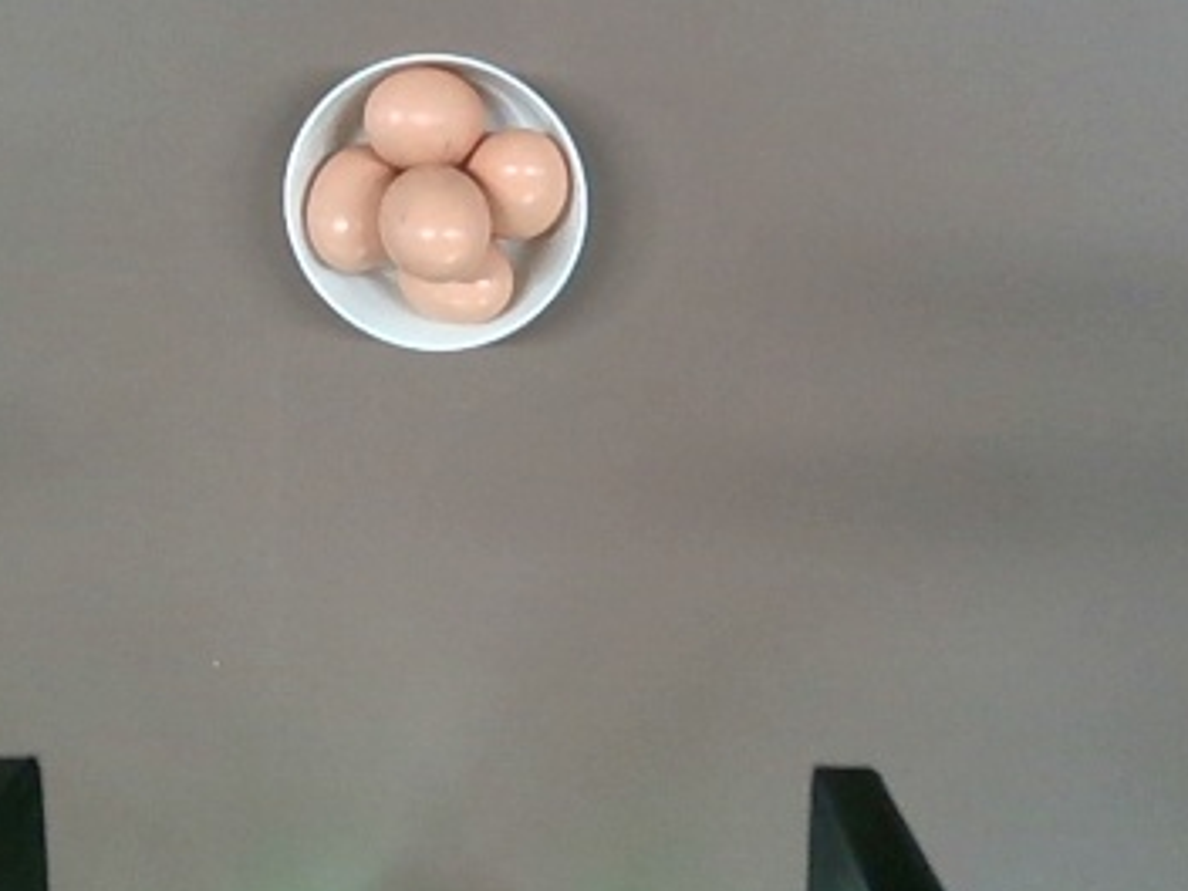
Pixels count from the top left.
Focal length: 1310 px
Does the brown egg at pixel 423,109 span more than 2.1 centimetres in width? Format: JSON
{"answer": true}
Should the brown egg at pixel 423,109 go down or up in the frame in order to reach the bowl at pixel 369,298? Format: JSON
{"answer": "down"}
